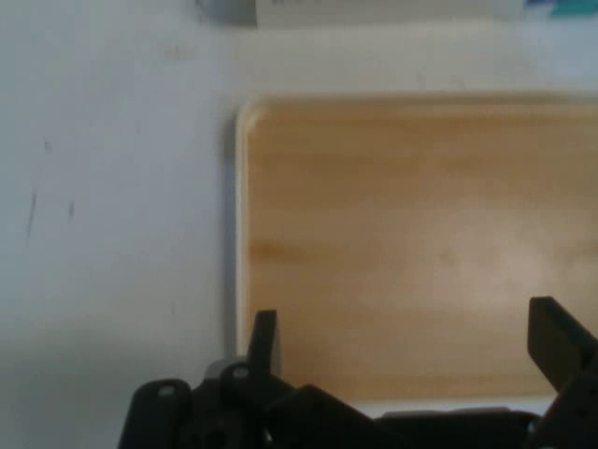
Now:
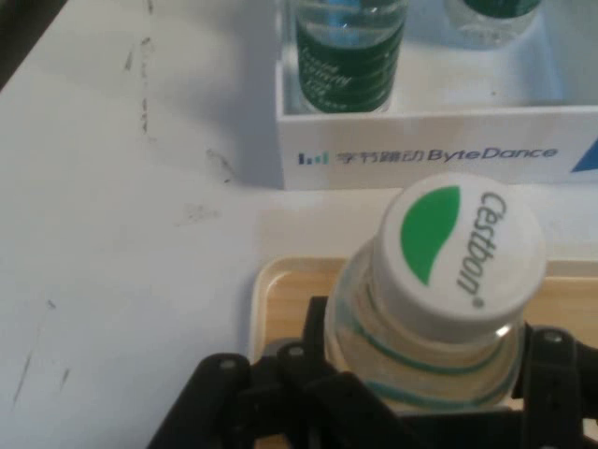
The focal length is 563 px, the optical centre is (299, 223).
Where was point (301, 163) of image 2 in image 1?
[274, 3]
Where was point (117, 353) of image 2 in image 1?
[115, 184]
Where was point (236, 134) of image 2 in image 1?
out of view
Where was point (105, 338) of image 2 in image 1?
[102, 171]
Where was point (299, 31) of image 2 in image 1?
out of view
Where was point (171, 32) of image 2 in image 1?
out of view
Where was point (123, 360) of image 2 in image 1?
[122, 190]
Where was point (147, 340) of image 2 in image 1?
[141, 173]
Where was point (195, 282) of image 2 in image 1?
[180, 120]
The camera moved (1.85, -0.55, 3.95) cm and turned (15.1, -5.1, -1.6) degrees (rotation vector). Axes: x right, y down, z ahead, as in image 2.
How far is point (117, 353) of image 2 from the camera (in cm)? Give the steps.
Same point in image 1: (115, 184)
Lens distortion: small
Without the rotation = (115, 184) rotated by (-15.1, 5.1, 1.6) degrees = (166, 329)
Parallax in x = 166 - 117 = 49 px
Pixels from centre = 166 - 299 = -133 px
Depth = (focal length * move right - pixels from centre * move ahead) / parallax = (563 * 1.85 - (-133) * 3.95) / 49 = (1041.55 - (-525.35)) / 49 = 1566.9 / 49 = 32.0 cm
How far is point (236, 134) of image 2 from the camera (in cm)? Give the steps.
Same point in image 1: out of view, so can't triangulate
Depth by eye ~ 37.9 cm
